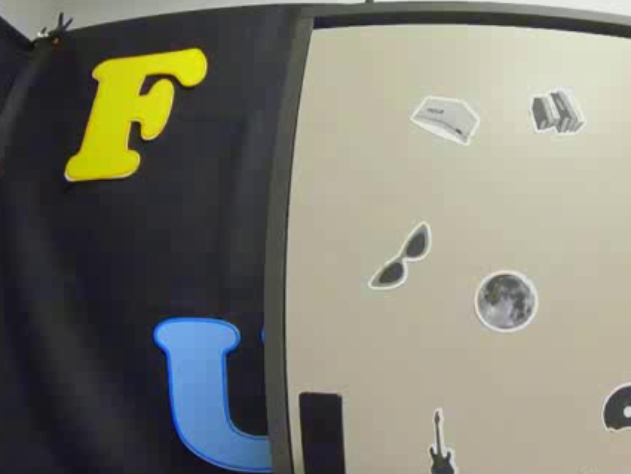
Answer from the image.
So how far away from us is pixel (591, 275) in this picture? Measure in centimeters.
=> 30.1 centimeters
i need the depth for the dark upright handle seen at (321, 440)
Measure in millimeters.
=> 325 millimeters
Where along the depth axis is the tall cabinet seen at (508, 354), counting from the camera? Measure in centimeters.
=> 30.5 centimeters
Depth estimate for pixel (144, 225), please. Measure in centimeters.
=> 84.0 centimeters
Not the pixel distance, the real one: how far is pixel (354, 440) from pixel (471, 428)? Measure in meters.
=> 0.085 meters
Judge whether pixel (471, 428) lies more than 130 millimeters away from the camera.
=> Yes
